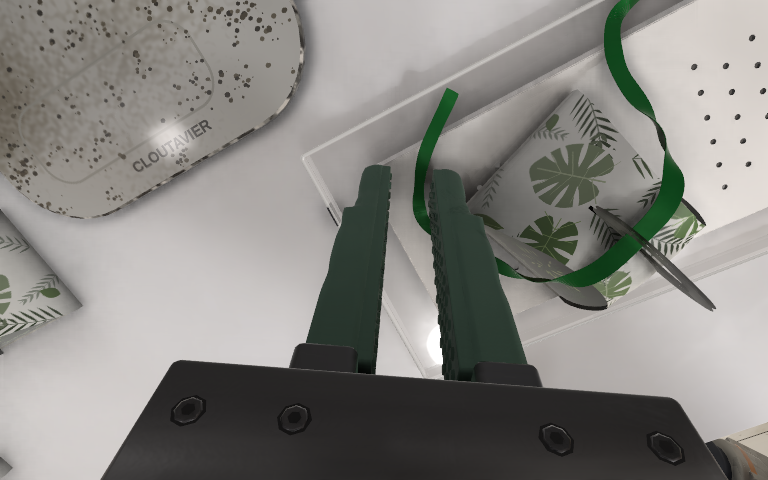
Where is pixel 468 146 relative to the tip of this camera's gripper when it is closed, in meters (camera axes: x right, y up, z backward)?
(0.025, 0.018, -0.005)

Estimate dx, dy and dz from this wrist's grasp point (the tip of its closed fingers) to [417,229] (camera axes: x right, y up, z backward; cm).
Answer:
(0.5, -1.8, -1.8)

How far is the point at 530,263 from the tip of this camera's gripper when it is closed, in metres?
0.062

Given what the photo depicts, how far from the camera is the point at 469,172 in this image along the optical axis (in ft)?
0.575

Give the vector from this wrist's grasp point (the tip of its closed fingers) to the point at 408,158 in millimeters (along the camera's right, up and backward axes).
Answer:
(0, 13, -7)

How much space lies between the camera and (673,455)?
0.178ft

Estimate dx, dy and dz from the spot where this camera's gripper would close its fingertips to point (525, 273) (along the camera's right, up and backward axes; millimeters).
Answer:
(57, -39, -25)

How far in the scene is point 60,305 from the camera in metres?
0.222

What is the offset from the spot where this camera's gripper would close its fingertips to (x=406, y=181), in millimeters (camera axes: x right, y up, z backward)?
(-1, 3, -11)

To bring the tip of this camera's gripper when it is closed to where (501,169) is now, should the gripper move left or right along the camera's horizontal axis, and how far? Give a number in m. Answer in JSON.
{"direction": "right", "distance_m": 0.038}

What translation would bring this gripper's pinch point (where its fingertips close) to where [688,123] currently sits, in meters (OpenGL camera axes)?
(0.116, 0.026, 0.000)

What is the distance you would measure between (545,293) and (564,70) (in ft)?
0.331

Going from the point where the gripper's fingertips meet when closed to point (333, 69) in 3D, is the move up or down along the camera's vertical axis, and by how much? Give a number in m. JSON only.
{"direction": "up", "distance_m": 0.058}

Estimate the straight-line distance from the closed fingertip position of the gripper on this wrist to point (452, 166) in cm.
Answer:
2.3

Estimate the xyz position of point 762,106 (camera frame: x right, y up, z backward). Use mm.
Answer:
(155, 55, -163)

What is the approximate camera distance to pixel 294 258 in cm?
22.1

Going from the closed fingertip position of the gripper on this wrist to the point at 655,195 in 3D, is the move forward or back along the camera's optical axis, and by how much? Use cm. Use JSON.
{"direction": "back", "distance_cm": 4.6}

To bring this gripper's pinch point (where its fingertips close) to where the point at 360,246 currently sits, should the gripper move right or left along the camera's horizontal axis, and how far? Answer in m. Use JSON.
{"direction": "left", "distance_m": 0.018}

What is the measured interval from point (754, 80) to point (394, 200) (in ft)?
0.502

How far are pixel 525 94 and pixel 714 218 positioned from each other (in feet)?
0.345
